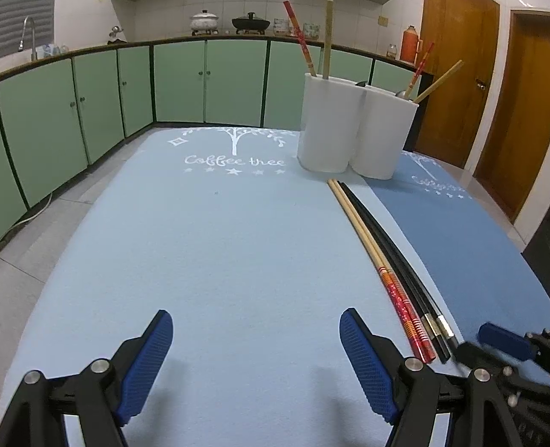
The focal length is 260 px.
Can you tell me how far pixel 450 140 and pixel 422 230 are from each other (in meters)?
2.647

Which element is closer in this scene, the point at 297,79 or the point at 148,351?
the point at 148,351

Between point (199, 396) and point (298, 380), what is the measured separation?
56 mm

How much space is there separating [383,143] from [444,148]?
8.497ft

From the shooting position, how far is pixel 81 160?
1182mm

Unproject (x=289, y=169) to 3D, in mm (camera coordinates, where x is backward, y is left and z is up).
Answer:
(-330, -19, 69)

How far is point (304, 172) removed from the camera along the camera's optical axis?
1.082 feet

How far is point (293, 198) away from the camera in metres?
0.277

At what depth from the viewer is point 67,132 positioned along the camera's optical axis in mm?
1019

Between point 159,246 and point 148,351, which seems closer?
point 148,351

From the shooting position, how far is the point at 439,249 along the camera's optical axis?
24.1cm

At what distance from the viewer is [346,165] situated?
0.345 m

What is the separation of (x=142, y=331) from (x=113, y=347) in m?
0.022

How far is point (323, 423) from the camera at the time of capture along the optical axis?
0.107m

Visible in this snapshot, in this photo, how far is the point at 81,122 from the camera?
1.102 m

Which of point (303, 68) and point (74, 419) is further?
point (303, 68)

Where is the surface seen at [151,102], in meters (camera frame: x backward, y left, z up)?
(-1.837, 0.999, 1.026)

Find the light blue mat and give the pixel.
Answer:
[213, 250]
